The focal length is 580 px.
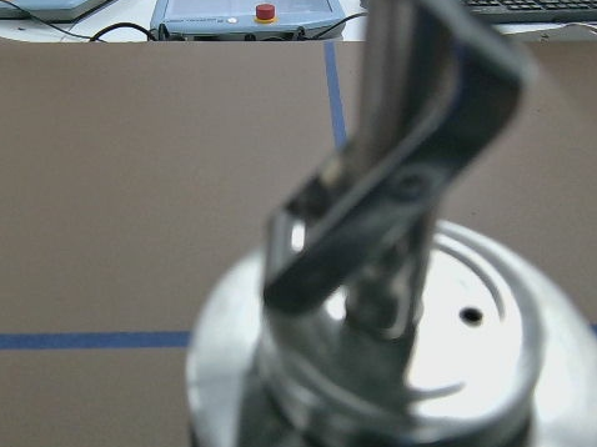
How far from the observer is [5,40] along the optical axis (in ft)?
1.959

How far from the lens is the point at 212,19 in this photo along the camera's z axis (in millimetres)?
862

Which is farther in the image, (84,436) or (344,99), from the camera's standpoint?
(344,99)

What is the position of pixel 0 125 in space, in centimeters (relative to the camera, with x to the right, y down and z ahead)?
(-24.0, -7.9, 46.5)

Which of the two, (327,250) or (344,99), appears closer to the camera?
(327,250)

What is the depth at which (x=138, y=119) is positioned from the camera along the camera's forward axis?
476 mm

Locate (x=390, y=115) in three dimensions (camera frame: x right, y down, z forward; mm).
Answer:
(20, -23, 124)

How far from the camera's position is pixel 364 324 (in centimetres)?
17.8

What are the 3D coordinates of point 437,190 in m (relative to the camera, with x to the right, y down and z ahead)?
(0.031, -0.007, 0.130)

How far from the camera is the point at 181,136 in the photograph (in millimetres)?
453

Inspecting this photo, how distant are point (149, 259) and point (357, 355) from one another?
197 millimetres

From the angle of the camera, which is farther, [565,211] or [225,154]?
[225,154]

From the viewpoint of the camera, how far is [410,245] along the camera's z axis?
152 mm

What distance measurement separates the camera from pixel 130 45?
0.600 metres

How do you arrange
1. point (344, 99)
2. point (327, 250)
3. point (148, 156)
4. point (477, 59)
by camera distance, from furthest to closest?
point (344, 99)
point (148, 156)
point (327, 250)
point (477, 59)

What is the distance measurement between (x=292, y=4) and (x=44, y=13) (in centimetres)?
39.8

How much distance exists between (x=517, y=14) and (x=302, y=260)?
3.072 ft

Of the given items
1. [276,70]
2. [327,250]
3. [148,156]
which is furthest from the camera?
[276,70]

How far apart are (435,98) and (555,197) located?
31.3 centimetres

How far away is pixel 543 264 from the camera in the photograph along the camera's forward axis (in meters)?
0.341

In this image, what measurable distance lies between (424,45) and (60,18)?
954 millimetres

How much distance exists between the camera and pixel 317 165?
1.386ft

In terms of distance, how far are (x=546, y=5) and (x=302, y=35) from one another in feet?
1.443
